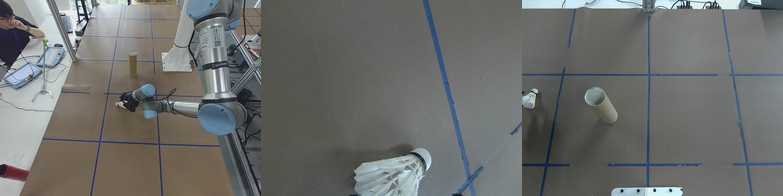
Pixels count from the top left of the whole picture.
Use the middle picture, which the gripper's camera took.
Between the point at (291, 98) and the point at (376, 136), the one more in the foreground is the point at (291, 98).
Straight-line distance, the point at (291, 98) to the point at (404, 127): 13 cm.
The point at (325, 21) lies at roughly 17 cm from the camera.
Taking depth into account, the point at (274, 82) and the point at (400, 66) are 13 cm apart.
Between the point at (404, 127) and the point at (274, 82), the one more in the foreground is the point at (274, 82).
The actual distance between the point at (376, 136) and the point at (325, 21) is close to 12 cm.
